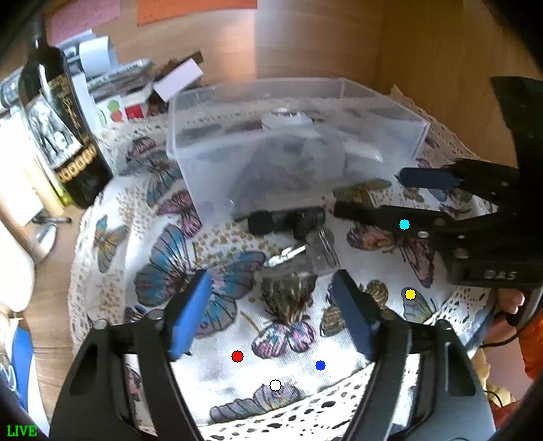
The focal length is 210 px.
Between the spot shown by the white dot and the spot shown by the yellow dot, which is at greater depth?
the spot shown by the yellow dot

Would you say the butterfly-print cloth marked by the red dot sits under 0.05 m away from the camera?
no

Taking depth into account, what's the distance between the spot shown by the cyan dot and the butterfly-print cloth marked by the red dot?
0.127 m

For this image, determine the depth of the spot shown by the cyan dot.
0.111 m

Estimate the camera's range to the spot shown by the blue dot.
0.097 m

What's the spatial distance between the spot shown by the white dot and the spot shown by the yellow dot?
0.112 m

